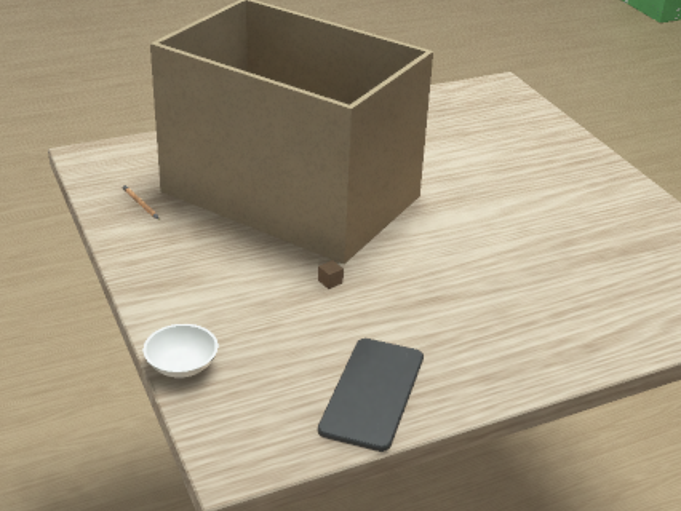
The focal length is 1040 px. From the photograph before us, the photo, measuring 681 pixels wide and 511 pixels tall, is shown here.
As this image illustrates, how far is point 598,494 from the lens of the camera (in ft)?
6.383

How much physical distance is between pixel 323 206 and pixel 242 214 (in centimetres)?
14.0

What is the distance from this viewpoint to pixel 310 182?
4.191 feet

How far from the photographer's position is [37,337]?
2.257 metres

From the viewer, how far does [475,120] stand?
5.407ft

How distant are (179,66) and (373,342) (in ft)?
1.414

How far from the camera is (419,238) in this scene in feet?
4.487

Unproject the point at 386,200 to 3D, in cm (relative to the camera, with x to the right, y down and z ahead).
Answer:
(6.0, -7.2, 135.8)

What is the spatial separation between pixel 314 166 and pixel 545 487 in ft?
3.199

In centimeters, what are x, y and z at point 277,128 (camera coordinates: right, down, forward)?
(-7.7, -15.5, 126.4)

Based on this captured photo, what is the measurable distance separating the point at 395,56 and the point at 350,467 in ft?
1.877

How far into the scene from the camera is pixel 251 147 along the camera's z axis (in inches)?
51.33

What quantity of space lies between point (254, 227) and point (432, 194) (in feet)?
0.863

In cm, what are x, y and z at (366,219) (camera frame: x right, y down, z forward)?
(3.4, -4.6, 132.7)

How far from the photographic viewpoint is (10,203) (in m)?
2.685

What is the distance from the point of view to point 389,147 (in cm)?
131.1

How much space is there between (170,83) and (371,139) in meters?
0.276

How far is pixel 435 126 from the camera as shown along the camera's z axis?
5.332 feet
